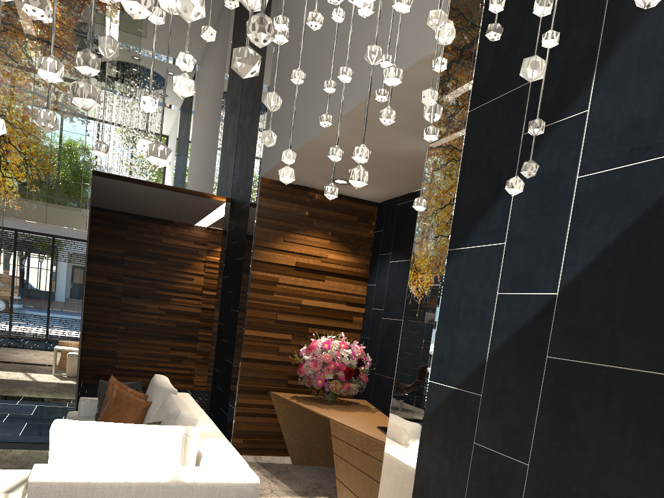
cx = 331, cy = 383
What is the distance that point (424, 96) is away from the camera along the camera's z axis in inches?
44.6

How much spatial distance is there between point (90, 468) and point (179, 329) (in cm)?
722

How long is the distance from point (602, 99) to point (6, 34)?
211 inches

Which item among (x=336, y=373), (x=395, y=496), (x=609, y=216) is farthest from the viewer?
(x=336, y=373)

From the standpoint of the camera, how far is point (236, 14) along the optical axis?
6418mm

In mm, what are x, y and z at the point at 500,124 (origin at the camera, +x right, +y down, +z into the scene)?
(629, -969, 2091)

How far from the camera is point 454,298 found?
2282mm

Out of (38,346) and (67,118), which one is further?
(38,346)

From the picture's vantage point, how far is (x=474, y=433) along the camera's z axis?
6.88 ft

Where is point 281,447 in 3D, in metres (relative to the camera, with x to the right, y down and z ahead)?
(-0.54, 0.69, 5.96)

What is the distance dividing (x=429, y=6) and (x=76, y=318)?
5.03 meters

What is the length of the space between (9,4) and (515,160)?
5150 millimetres

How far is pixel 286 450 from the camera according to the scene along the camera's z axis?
235 inches

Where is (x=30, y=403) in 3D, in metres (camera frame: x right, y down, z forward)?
(-3.36, 0.23, 6.23)

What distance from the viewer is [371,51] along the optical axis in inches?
42.3

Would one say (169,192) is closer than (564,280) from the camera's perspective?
No

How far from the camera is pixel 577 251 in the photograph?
170cm

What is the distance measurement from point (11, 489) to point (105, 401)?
1.75 meters

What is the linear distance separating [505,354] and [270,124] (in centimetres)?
109

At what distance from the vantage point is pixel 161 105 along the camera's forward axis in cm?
627

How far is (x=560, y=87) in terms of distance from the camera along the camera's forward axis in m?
1.82

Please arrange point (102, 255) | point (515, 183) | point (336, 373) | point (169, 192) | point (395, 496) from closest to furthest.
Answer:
point (515, 183) < point (395, 496) < point (336, 373) < point (169, 192) < point (102, 255)

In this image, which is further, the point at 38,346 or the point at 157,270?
the point at 157,270
